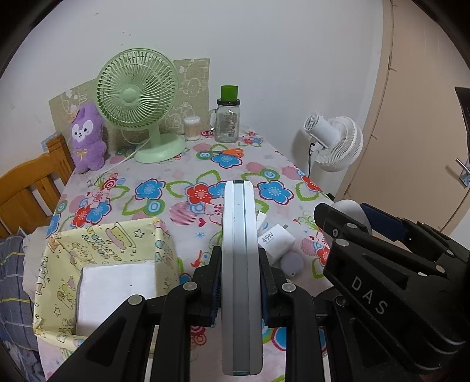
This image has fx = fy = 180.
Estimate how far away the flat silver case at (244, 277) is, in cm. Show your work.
Physical size ≈ 2.0 cm
Endpoints: (221, 278), (260, 277)
Size in pixels = √((260 − 221)² + (278 − 277)²) = 39 px
Distance from the camera = focal length × physical size ÷ size in pixels = 180 × 2.0 ÷ 39 = 9.2 cm
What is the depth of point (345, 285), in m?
0.063
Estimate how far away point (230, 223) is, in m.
0.107
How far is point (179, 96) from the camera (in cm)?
52.2
